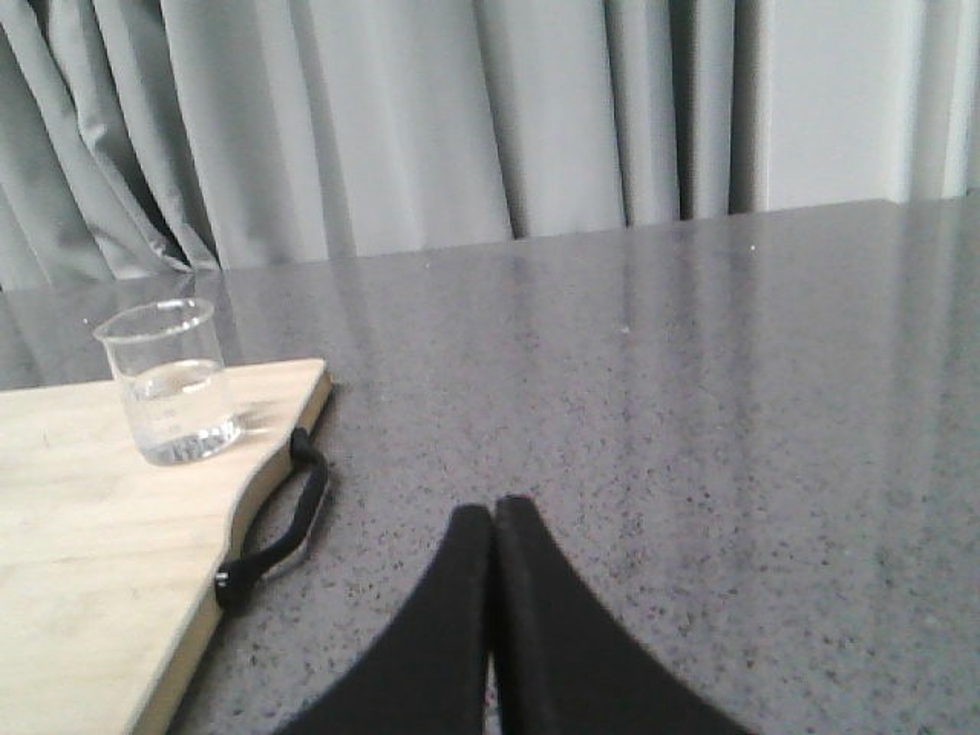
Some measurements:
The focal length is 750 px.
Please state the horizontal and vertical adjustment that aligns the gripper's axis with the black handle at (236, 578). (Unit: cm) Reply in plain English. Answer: 9 centimetres left and 9 centimetres down, roughly.
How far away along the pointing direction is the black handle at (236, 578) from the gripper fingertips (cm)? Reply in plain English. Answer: 12 centimetres in the pointing direction.
